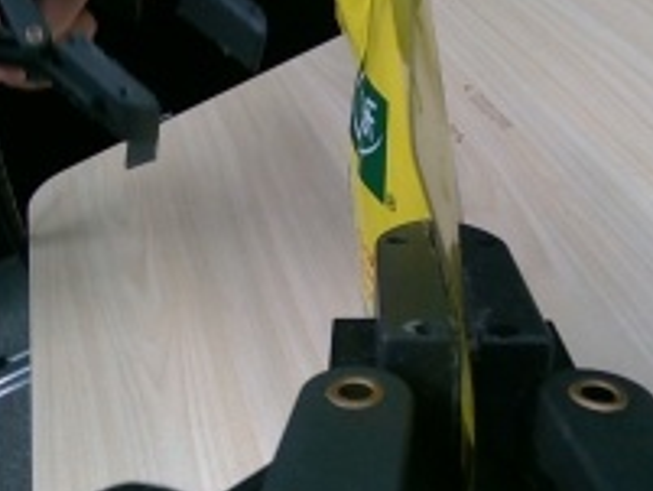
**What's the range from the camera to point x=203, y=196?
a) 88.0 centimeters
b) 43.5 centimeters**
b)

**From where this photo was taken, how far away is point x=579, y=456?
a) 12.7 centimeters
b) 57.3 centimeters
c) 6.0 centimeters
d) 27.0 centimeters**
c)

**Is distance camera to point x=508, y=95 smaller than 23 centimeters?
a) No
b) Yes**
a)

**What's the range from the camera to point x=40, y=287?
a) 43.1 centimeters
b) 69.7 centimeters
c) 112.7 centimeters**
a)

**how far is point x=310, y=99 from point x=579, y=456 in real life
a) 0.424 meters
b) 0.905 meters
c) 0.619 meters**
a)

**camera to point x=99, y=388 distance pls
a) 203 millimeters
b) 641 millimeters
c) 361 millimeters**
c)

